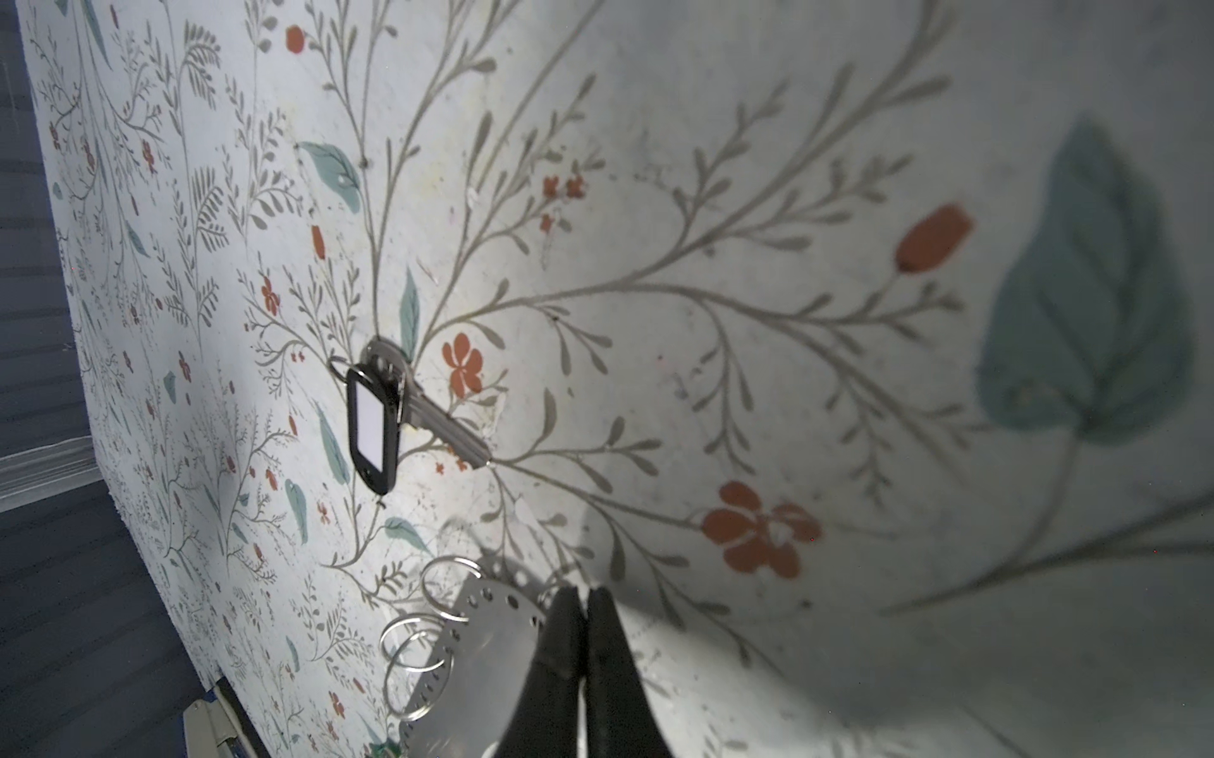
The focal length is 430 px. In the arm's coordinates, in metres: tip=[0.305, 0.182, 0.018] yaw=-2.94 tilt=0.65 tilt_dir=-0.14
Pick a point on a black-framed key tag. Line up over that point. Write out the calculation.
Black-framed key tag: pixel (386, 398)
Going straight down, the gripper lands at: (600, 587)
Offset right in the image ≈ -0.069 m
Offset up in the image ≈ 0.032 m
Image right, in the arm's axes = (cos(yaw), sin(yaw)) = (cos(-2.94), sin(-2.94)) = (-0.980, -0.200)
Image up, in the arm's axes = (-sin(yaw), cos(yaw)) = (0.200, -0.980)
Move = offset right · image right + offset up · image up = -0.069 · (-0.980, -0.200) + 0.032 · (0.200, -0.980) = (0.074, -0.018) m
Target = tip + move = (0.305, 0.182) + (0.074, -0.018) = (0.379, 0.164) m
Length of the move = √(0.074² + (-0.018)²) = 0.076 m
Lined up already (within 0.02 m)? 0.076 ≥ 0.02, so no
